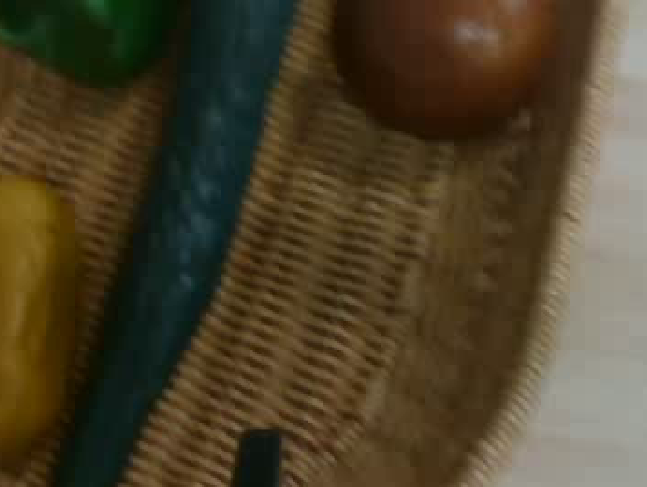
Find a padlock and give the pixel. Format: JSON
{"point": null}
